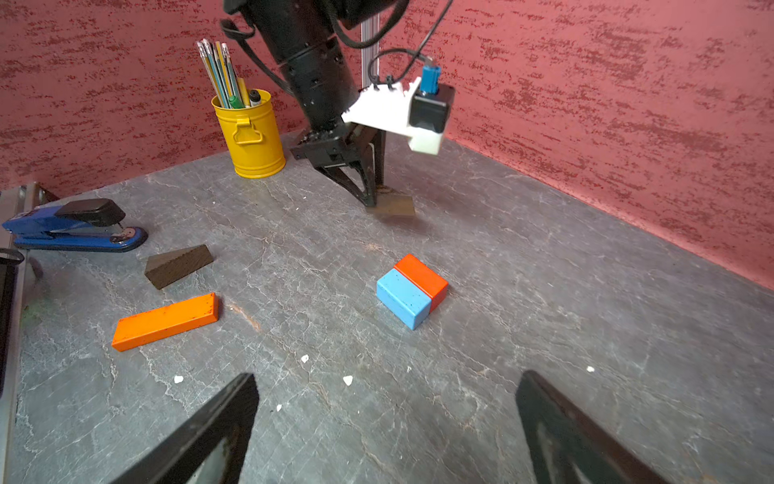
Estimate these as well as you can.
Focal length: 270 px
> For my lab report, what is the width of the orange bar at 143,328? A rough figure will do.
3 centimeters
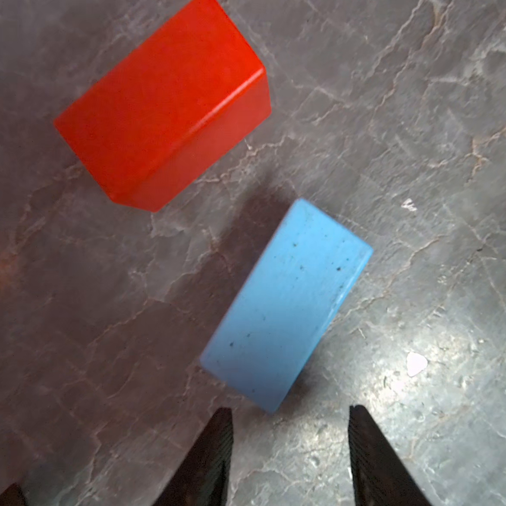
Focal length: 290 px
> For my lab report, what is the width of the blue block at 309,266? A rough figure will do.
3 centimeters
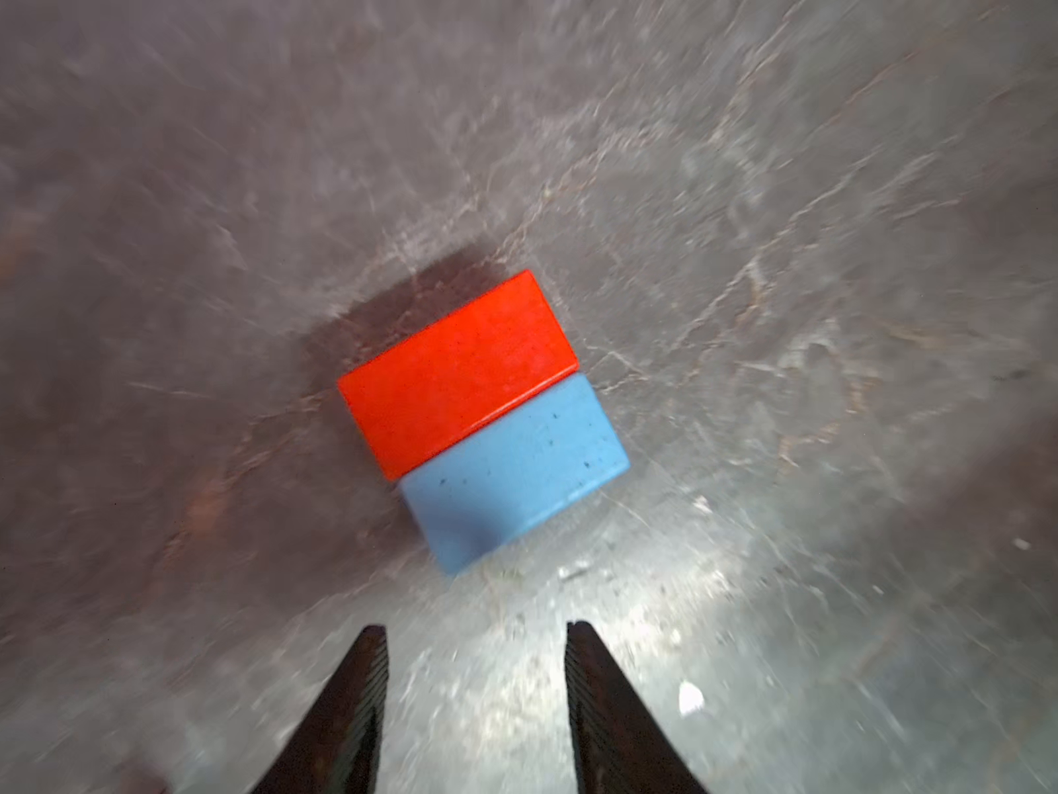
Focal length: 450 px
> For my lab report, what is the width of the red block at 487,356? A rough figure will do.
3 centimeters
